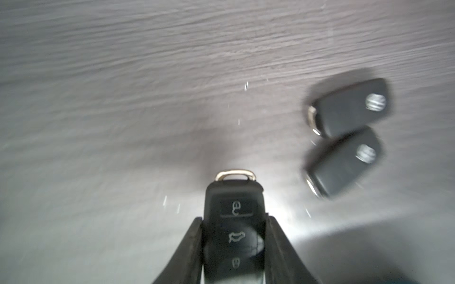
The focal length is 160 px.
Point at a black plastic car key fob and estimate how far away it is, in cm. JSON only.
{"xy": [234, 210], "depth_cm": 7.9}
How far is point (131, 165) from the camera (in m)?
0.126
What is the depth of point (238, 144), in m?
0.135
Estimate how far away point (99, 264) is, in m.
0.132
